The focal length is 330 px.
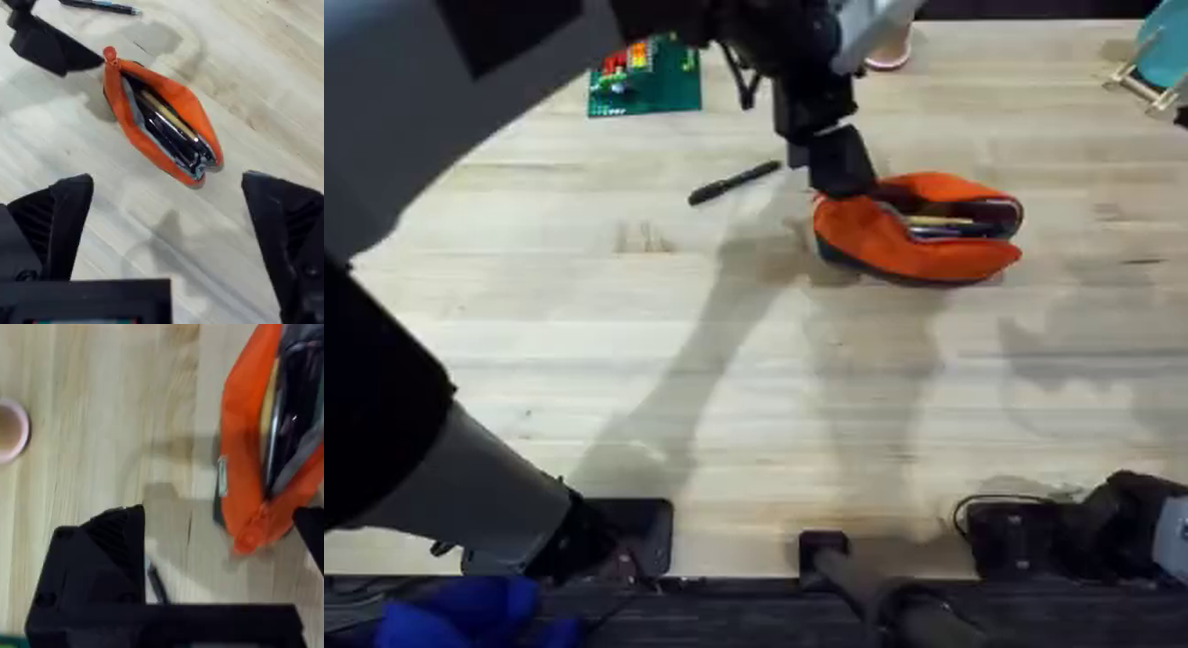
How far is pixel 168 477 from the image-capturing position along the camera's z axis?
1.227 feet

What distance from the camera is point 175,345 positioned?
378 millimetres

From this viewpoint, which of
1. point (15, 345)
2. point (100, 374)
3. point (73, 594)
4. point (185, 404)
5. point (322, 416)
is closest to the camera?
point (73, 594)

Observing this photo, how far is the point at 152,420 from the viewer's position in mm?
380

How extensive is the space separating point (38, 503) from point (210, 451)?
0.222m

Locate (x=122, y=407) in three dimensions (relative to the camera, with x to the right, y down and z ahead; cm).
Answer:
(-4.8, -9.4, 38.9)

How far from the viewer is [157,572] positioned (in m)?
0.372

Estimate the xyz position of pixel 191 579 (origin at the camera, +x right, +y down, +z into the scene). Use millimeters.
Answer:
(32, 103, 365)

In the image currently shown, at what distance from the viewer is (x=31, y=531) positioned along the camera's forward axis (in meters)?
0.410

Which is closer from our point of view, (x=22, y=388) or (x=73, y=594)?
(x=73, y=594)

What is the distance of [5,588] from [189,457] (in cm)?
29.1

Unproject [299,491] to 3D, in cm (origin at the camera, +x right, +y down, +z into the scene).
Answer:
(12.0, 0.5, 29.3)

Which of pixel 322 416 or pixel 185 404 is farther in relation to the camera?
pixel 185 404

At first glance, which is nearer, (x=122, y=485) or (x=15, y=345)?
(x=122, y=485)

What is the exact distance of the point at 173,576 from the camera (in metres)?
0.369

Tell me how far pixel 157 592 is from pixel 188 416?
0.656ft

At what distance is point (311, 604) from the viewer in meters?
0.338

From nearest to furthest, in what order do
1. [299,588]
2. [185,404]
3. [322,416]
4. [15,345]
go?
[322,416], [299,588], [185,404], [15,345]

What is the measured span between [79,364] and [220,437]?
0.214 metres

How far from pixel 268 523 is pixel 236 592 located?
0.380ft

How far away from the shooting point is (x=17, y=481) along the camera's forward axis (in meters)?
0.417

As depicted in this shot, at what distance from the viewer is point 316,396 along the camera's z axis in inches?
11.80

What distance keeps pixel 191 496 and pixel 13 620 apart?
11.01 inches
